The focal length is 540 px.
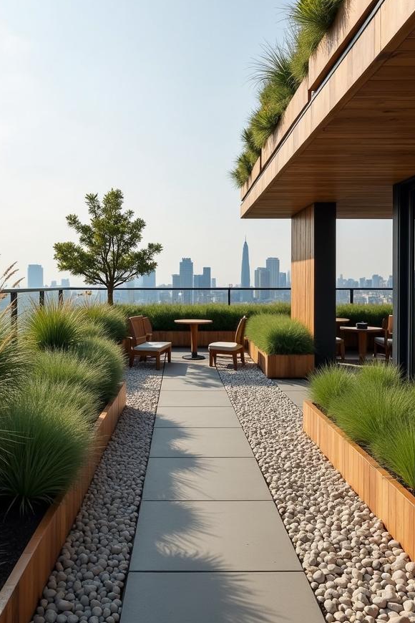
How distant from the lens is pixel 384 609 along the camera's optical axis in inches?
95.4

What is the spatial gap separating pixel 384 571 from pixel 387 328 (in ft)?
26.0

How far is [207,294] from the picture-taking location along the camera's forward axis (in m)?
13.7

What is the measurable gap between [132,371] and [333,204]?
4.39 m

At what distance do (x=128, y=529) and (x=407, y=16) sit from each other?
3038 mm

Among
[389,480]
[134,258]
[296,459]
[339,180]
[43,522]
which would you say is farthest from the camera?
[134,258]

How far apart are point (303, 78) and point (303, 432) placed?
3.33 meters

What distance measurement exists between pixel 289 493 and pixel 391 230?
4.47m

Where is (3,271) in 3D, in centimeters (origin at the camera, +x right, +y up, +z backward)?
(-133, 26, -347)

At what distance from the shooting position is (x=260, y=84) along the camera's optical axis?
6.97m

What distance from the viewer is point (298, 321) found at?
976 cm

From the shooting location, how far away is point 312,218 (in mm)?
8953

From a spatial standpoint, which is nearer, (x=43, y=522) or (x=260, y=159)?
(x=43, y=522)

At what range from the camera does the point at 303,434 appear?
17.4 ft

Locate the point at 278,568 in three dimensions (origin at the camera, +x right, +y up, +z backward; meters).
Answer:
(0.35, -1.29, -2.75)

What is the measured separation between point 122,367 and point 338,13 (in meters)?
4.15

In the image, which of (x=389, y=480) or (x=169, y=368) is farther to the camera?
(x=169, y=368)

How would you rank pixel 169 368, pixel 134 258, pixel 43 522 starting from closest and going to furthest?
1. pixel 43 522
2. pixel 169 368
3. pixel 134 258

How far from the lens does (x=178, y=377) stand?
8695 mm

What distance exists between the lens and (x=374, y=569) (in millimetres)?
2766

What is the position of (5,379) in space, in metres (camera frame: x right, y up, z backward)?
(-1.24, -0.42, -3.27)

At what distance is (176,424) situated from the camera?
5.77 meters
